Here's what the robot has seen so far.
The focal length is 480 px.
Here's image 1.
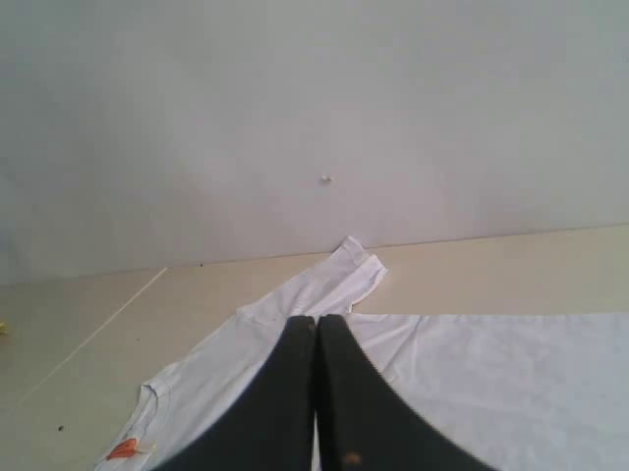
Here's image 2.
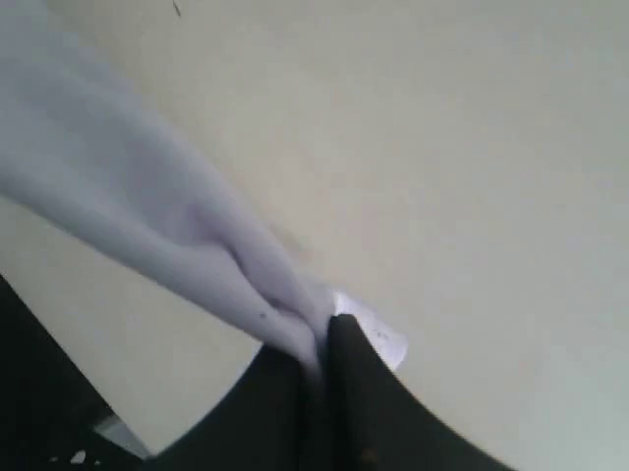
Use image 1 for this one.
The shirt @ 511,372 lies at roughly 43.3 centimetres from the camera.
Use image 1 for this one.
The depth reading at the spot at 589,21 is 43.6 centimetres.
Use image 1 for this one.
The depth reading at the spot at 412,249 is 69.9 centimetres.
